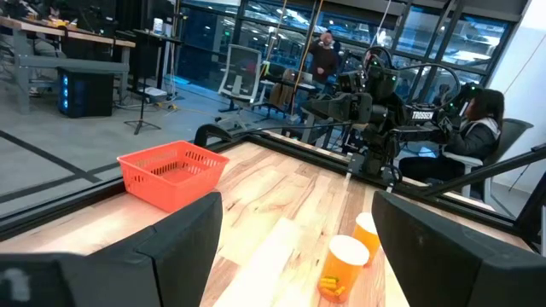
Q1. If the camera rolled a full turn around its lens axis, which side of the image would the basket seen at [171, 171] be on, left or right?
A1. Left.

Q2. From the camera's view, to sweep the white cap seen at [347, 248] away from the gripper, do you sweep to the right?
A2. Yes.

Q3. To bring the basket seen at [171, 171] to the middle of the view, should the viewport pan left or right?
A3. Left.

